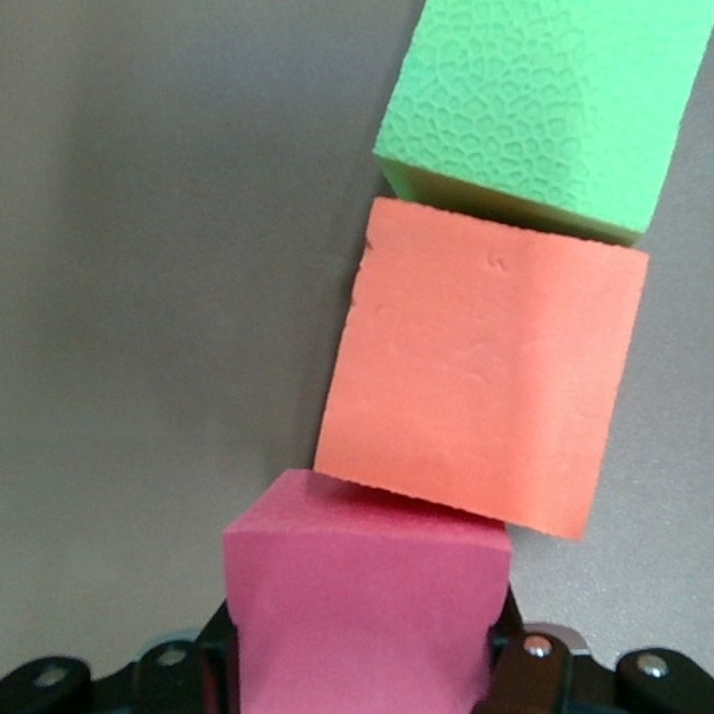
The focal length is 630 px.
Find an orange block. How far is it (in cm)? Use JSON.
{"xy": [484, 386], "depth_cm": 13.0}
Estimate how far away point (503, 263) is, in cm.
13.0
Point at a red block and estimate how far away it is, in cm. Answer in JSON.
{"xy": [365, 634], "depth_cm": 12.1}
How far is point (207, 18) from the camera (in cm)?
19.8
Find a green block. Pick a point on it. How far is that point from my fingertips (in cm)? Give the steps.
Where the fingertips would meet: at (374, 589), depth ≈ 16.4 cm
Green block: at (558, 87), depth ≈ 13.0 cm
Forward = object depth - fingertip depth = 13.0 - 16.4 = -3.4 cm
Right of the fingertips ≈ 4.1 cm
Down from the fingertips ≈ -11.7 cm
Total distance = √(forward² + right² + down²) = √((-3.4)² + 4.1² + (-11.7)²) = 12.9 cm
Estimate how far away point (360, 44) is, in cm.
19.3
